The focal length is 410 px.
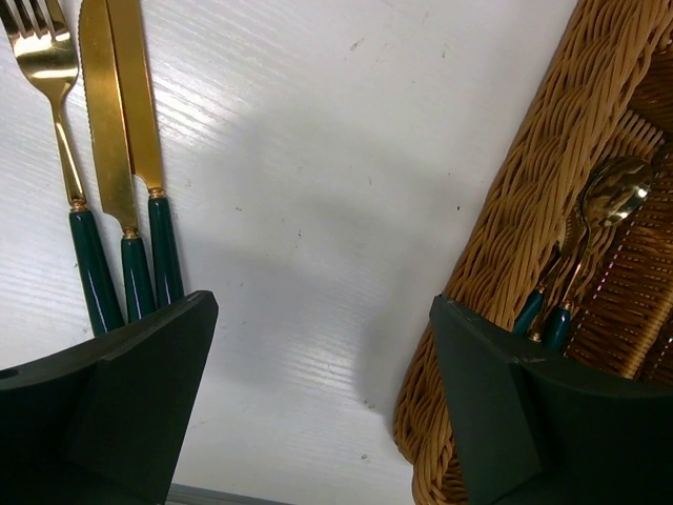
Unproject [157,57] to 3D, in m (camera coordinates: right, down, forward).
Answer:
(-0.083, -0.092, 0.189)

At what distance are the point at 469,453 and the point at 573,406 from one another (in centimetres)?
5.6

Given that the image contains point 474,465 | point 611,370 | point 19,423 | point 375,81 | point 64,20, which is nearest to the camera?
point 19,423

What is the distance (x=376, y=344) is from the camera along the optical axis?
10.05 inches

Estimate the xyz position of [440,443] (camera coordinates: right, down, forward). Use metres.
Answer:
(0.053, 0.095, 0.209)

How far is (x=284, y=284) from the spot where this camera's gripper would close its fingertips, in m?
0.09

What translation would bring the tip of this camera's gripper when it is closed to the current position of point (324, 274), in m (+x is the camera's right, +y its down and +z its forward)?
(-0.001, -0.007, 0.086)

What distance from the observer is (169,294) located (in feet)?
0.69

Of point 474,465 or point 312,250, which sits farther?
point 312,250

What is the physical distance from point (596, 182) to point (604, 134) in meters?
0.07

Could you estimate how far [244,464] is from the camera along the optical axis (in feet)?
0.83

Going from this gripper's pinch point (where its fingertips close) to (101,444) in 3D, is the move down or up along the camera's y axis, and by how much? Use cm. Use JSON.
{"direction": "down", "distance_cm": 2.1}

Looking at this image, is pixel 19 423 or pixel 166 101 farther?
pixel 166 101

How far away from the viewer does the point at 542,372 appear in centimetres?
7.7

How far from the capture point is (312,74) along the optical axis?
20.8 centimetres

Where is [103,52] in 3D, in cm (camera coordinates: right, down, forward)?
(-10.4, -9.1, 18.2)

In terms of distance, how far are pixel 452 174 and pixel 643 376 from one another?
0.22 meters

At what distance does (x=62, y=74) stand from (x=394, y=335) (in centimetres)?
21.8

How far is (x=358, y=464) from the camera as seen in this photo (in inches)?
10.78

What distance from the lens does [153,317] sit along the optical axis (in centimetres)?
11.5

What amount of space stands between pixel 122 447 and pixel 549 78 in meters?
0.26

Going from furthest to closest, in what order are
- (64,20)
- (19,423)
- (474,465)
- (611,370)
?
(611,370)
(64,20)
(474,465)
(19,423)

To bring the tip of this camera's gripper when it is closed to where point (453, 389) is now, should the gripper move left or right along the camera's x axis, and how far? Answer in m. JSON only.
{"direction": "right", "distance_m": 0.041}

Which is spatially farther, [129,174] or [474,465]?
[129,174]

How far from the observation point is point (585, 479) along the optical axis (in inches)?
2.44

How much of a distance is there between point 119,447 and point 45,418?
0.088ft

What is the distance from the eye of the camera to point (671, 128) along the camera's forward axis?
9.94 inches
